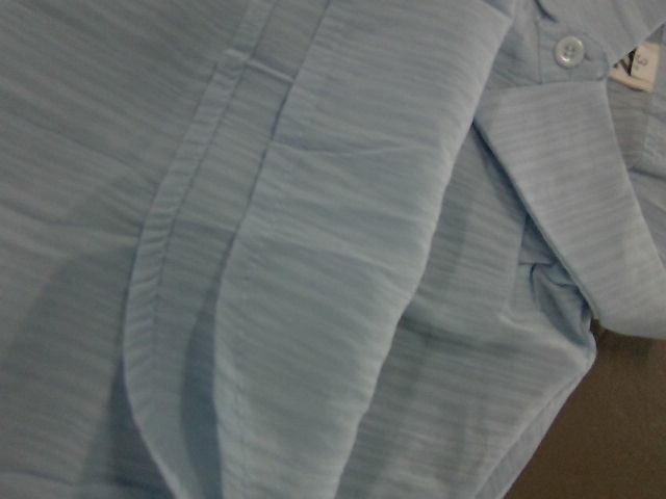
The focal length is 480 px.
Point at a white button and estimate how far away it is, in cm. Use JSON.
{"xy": [569, 49], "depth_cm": 19.3}
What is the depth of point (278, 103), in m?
0.158
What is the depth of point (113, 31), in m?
0.147
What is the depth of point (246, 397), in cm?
14.4
